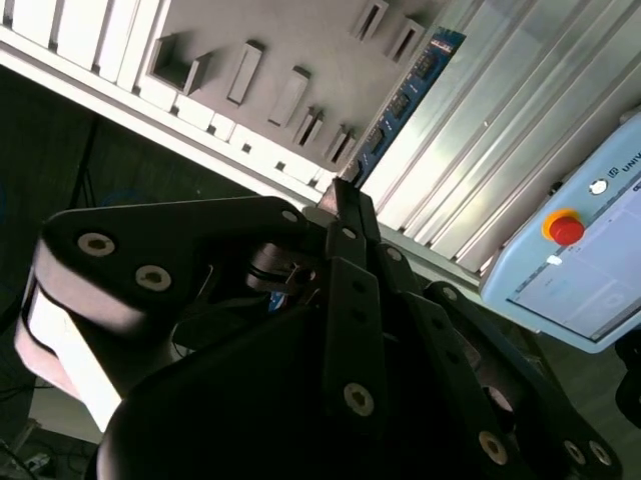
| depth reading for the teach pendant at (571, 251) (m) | 0.430 |
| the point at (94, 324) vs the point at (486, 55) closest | point at (94, 324) |
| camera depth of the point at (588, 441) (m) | 0.091 |
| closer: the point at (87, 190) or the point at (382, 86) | point at (382, 86) |
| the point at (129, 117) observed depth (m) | 0.401 |
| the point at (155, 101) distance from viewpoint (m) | 0.392 |
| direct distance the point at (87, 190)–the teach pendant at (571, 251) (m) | 1.359 |
